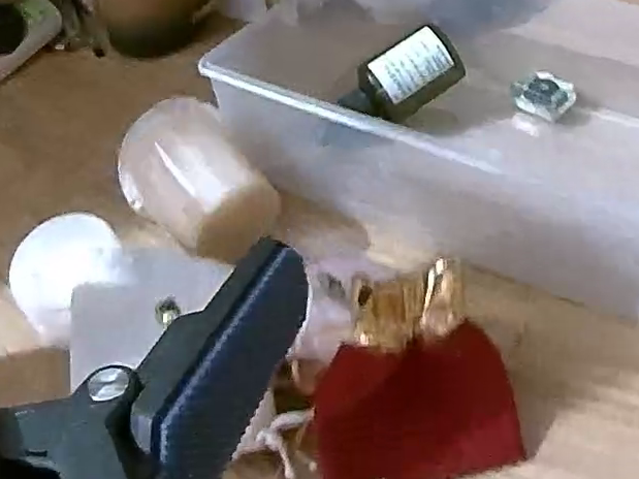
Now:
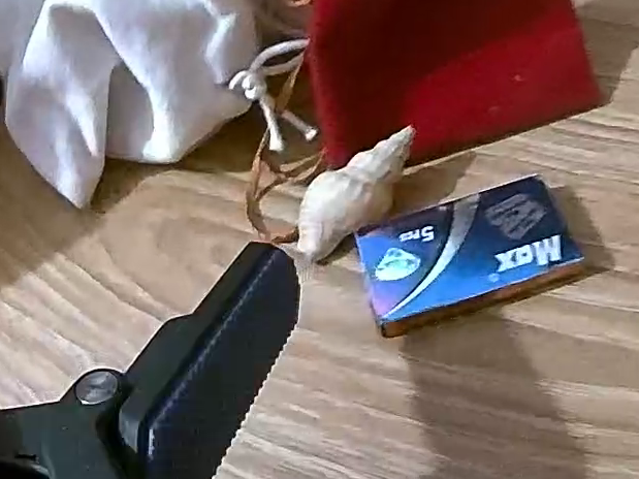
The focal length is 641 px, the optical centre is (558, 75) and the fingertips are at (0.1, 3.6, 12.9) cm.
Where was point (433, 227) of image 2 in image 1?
out of view
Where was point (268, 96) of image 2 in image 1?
[284, 444]
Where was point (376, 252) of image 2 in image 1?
out of view
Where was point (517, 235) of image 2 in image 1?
out of view
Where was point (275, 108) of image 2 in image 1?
[289, 451]
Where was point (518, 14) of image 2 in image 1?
[467, 403]
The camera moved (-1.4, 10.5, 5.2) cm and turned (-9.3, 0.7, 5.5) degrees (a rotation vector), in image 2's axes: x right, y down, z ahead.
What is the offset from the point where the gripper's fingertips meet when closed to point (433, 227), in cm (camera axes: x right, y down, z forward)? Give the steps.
In image 1: out of view, so can't triangulate
Estimated depth ~ 14.4 cm
Right of the camera = (x - centre x) * depth / focal length = (433 - 558) * 14.4 / 641 = -2.8 cm
Down from the camera = (y - centre y) * depth / focal length = (227 - 75) * 14.4 / 641 = 3.4 cm
Offset = (right, down, depth) - fingertips = (-2.8, 3.4, 14.4) - (0.1, 3.6, 12.9) = (-2.9, -0.2, 1.5) cm
Between the fingers? maybe
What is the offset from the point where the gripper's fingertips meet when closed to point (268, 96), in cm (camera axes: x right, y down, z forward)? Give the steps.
In image 1: (284, 444)
Lens distortion: too large to triangulate
Estimated depth ~ 15.3 cm
Right of the camera ~ -7.5 cm
Down from the camera ~ 0.5 cm
Offset = (right, down, depth) - fingertips = (-7.5, 0.5, 15.3) - (0.1, 3.6, 12.9) = (-7.6, -3.1, 2.4) cm
Between the fingers? no
